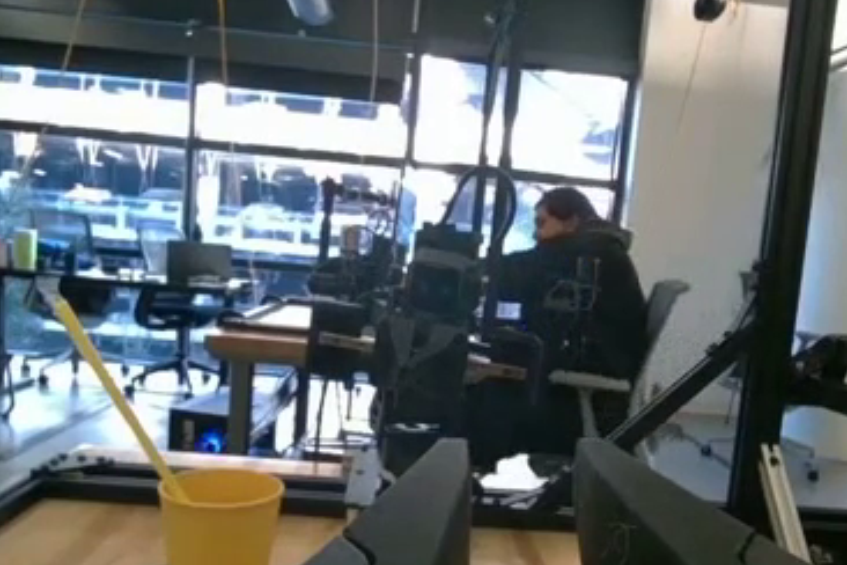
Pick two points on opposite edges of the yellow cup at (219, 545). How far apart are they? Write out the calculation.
Actual span: about 6.8 cm
Opposite edges: (165, 545), (271, 545)
Span in the image = 271 - 165 = 106 px
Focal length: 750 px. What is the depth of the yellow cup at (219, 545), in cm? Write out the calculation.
Depth = focal length * actual span / span in the image = 750 * 6.8 / 106 = 48.1 cm
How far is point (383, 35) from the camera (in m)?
4.377
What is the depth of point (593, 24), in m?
4.418
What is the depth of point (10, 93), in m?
4.347
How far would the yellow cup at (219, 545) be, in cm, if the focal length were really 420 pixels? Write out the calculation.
Depth = focal length * actual span / span in the image = 420 * 6.8 / 106 = 26.9 cm
